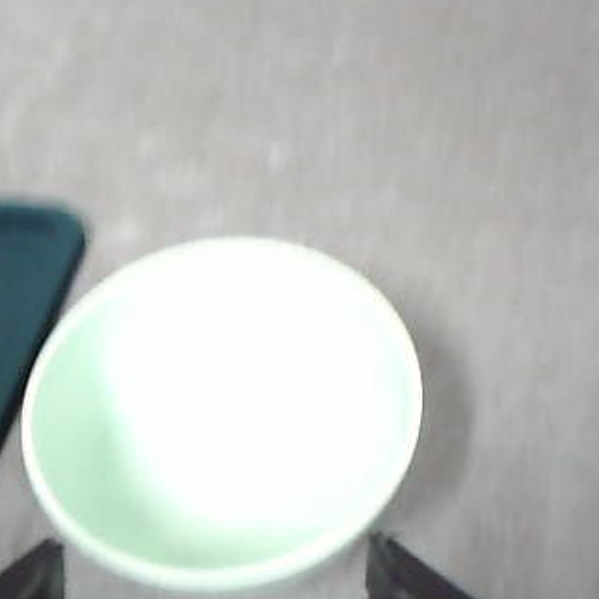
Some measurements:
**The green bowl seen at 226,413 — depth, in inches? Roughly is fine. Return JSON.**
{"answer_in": 14}

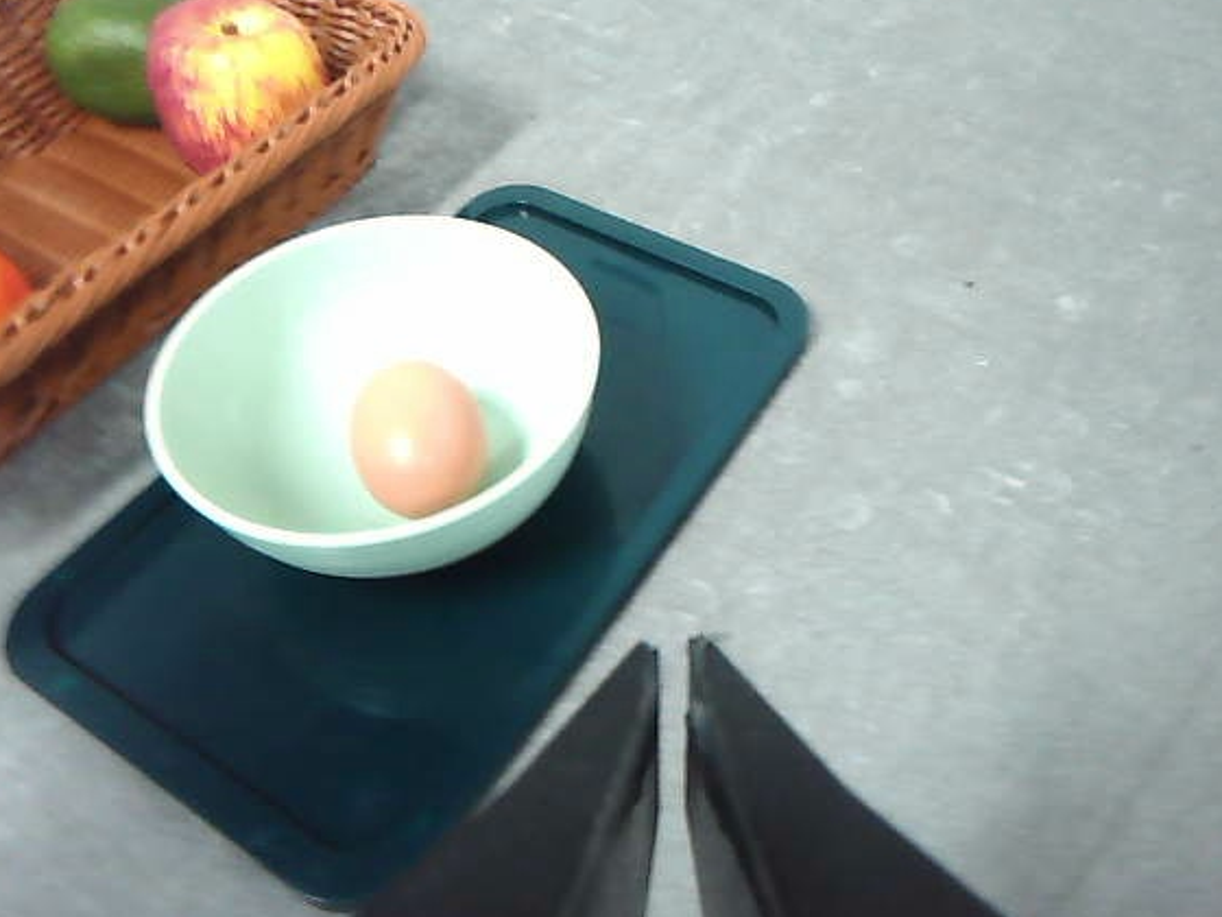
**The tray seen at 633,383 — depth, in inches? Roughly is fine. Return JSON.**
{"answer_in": 15}

